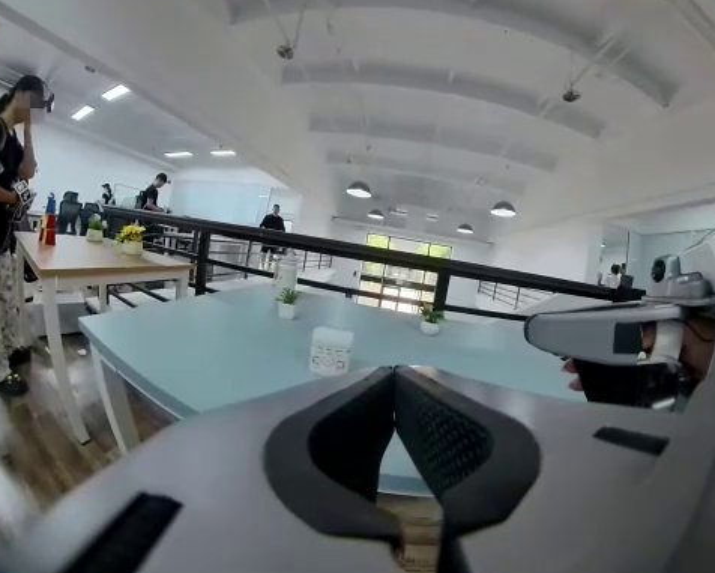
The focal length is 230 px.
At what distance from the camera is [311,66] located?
8.842ft

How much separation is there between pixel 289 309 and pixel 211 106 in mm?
3223

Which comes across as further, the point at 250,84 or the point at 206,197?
the point at 206,197

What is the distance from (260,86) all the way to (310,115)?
5.227 feet

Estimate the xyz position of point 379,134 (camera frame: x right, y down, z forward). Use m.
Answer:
(0.400, -3.317, 4.304)

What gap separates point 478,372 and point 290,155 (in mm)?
5063

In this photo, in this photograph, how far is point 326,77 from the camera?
9.221 ft

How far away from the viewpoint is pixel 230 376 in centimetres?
35.0

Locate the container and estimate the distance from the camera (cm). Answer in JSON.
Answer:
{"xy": [332, 352], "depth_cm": 39.7}

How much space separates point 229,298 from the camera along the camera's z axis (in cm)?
74.7

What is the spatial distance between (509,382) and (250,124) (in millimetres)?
4213

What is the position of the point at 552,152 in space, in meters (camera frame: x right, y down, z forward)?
(3.996, -2.732, 3.177)

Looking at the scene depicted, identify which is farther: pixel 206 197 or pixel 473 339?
pixel 206 197

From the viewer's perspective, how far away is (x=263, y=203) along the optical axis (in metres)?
5.350

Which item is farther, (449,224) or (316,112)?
(449,224)

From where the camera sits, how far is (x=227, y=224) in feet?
3.991

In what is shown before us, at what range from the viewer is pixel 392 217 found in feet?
22.732

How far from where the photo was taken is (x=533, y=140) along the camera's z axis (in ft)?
10.162
